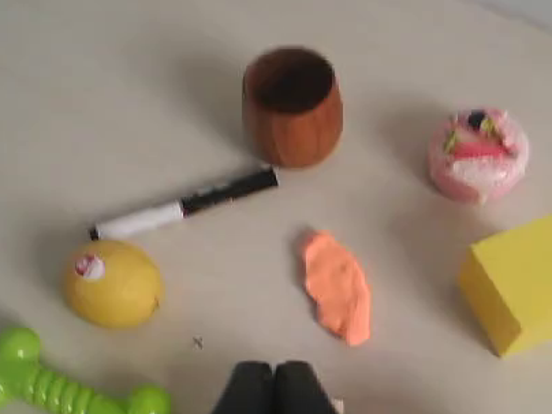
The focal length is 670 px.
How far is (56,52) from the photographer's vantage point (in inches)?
23.80

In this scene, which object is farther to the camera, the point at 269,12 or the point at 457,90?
the point at 269,12

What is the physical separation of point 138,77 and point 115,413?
29.4 cm

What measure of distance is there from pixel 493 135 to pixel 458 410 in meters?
0.18

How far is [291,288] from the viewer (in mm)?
471

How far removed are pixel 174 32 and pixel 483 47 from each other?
0.27 meters

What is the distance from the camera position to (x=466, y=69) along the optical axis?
0.56 m

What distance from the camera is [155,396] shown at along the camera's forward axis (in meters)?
0.42

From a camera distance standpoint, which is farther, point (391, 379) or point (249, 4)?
point (249, 4)

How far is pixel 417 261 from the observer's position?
0.47m

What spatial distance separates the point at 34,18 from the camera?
629 millimetres

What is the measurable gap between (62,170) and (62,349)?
15.0 cm

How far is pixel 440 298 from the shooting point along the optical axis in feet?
1.50

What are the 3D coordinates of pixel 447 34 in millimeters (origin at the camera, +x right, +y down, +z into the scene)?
(144, -145, 577)

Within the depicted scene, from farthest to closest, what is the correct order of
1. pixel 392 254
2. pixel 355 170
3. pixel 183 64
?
pixel 183 64 > pixel 355 170 > pixel 392 254

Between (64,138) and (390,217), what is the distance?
272 mm

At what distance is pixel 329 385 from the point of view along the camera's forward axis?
1.432 feet

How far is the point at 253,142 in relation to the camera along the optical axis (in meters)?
0.50

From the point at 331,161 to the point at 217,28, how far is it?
176mm

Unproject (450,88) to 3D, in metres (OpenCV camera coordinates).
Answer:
(0.140, -0.095, 0.547)

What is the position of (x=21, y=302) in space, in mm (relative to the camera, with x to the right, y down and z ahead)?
(-184, 69, 486)

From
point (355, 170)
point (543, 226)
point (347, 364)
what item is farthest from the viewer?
point (355, 170)

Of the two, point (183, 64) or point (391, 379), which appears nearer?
point (391, 379)
